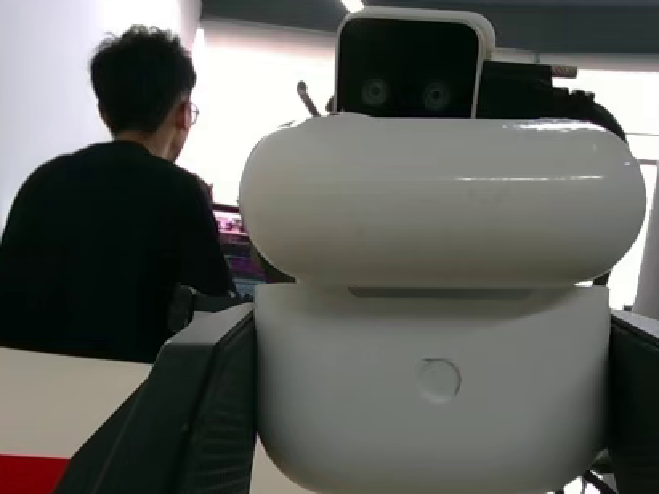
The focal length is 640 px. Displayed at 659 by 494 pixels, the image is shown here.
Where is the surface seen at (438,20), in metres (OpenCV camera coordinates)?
(0.032, -0.066, 0.186)

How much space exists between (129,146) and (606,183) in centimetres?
98.7

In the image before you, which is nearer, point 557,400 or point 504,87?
point 557,400

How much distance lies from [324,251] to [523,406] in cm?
3.5

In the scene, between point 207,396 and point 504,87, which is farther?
point 504,87

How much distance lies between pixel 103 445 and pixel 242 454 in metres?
0.022

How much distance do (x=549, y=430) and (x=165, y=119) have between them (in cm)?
99.9

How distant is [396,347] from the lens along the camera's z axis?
0.086 metres

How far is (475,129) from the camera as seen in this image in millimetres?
81

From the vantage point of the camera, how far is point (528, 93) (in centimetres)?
19.3

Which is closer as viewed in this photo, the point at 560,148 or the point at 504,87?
the point at 560,148

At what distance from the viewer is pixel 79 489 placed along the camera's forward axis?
0.206ft

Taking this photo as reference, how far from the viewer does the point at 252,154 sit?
0.084 m

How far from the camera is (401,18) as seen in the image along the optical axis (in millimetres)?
187

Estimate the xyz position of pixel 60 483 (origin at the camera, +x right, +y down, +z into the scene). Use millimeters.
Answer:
(-27, 24, 64)

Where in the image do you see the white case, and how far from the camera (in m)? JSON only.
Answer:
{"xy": [433, 380], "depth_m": 0.085}

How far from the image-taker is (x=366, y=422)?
8.5cm

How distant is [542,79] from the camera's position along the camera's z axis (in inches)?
7.53
